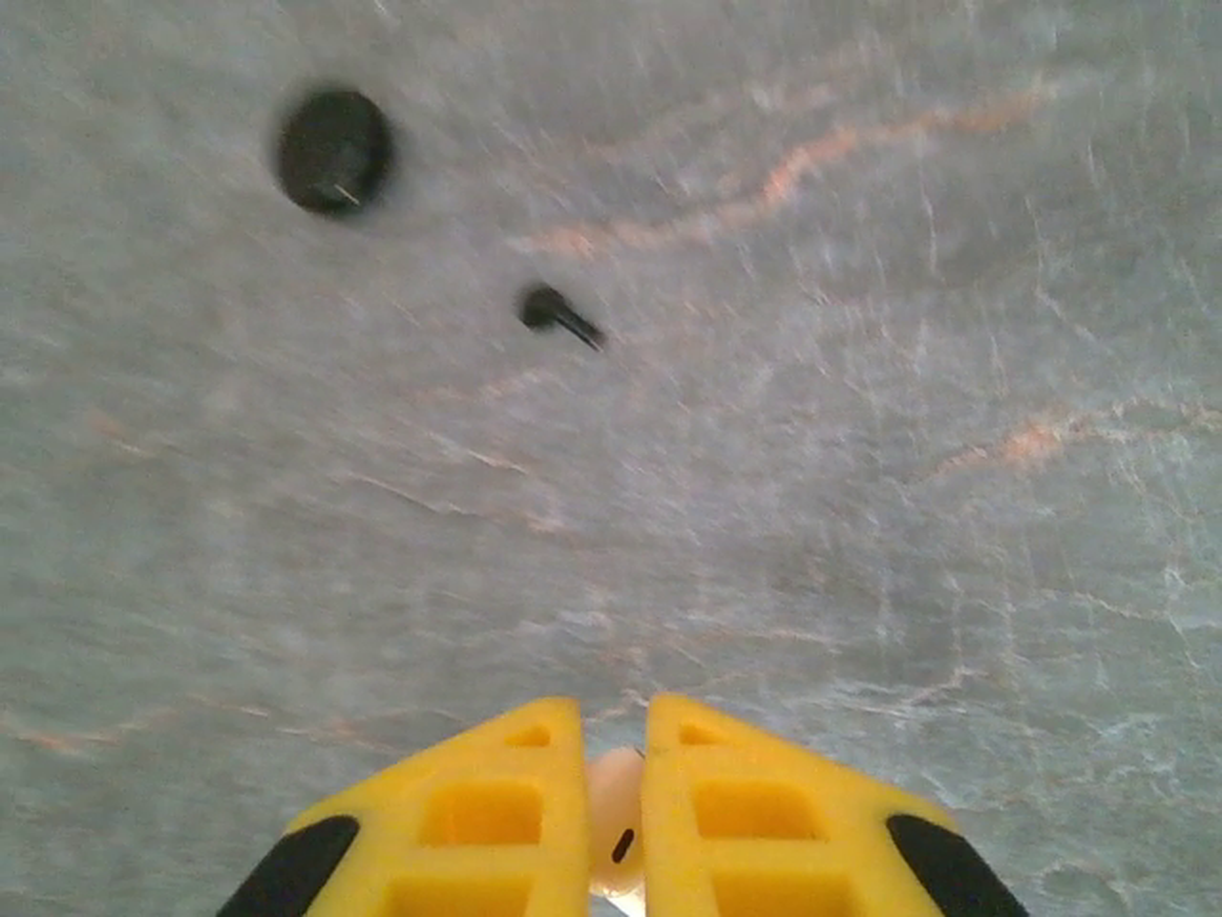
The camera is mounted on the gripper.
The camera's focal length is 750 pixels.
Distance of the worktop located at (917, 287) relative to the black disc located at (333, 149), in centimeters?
21.5 cm.
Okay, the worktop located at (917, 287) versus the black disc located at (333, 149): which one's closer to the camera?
The worktop.
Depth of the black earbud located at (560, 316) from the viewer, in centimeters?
26.0 cm.
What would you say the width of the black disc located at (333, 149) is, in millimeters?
46 mm.
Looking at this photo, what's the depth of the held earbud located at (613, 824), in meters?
0.096 m.
